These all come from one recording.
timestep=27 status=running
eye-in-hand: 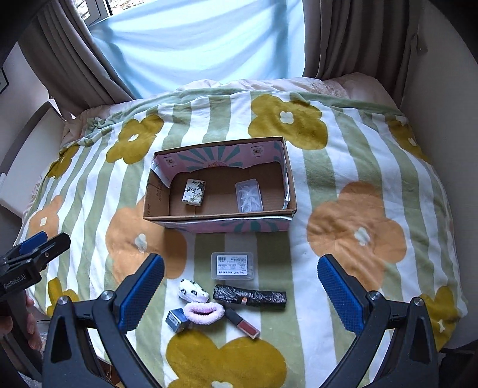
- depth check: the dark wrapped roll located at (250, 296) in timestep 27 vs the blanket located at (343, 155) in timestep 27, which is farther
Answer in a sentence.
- The blanket sits farther back.
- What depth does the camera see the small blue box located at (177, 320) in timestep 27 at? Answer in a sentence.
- I'd say 28.8 cm.
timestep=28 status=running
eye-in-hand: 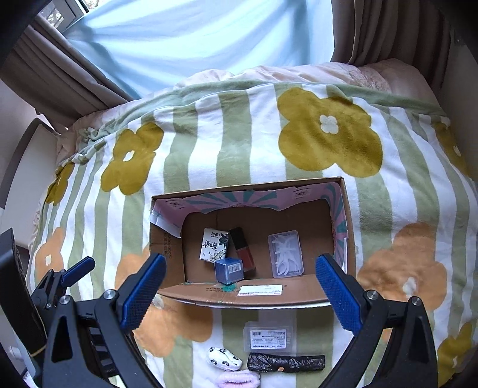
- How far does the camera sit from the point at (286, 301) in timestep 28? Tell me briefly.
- 21.3 cm from the camera.
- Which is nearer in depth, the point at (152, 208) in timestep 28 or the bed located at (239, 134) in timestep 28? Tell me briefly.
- Should be the point at (152, 208) in timestep 28.
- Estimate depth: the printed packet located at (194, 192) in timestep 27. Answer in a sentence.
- The depth is 44.1 cm.
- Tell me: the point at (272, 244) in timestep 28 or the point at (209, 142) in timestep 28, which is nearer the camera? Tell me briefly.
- the point at (272, 244) in timestep 28
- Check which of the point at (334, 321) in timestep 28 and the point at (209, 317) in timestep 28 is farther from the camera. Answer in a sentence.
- It would be the point at (209, 317) in timestep 28.
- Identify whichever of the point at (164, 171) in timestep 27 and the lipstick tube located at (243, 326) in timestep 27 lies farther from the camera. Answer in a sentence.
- I'd go with the point at (164, 171) in timestep 27.
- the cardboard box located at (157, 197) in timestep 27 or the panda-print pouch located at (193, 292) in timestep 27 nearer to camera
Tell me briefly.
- The panda-print pouch, I think.
